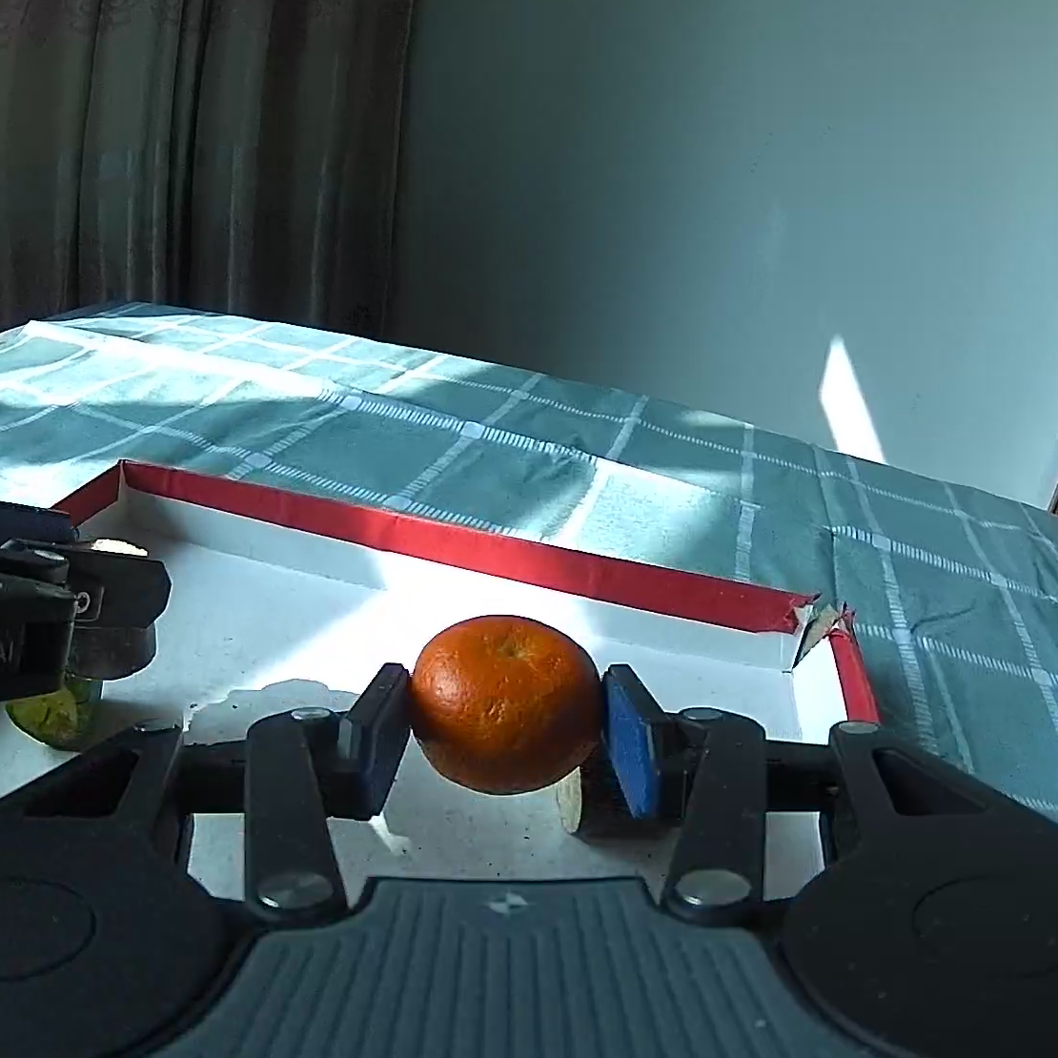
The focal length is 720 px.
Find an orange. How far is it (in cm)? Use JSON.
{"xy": [504, 689], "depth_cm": 12.7}
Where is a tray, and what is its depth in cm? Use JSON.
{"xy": [293, 599], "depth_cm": 27.8}
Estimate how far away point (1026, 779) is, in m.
0.223
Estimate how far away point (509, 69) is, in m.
1.058
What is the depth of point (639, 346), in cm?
110.5
